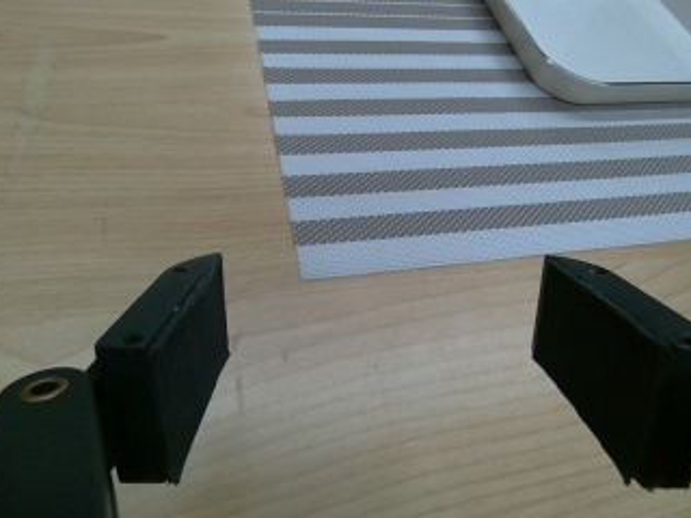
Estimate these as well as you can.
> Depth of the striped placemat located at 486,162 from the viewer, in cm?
The camera is 21.6 cm from the striped placemat located at 486,162.
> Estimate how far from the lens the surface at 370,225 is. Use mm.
Somewhere near 187 mm.
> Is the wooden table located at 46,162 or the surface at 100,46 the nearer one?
the wooden table located at 46,162
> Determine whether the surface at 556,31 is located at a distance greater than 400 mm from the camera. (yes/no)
No.
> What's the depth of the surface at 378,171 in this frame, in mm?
It's 203 mm away.
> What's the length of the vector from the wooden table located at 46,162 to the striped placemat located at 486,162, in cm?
My estimate is 18.4 cm.
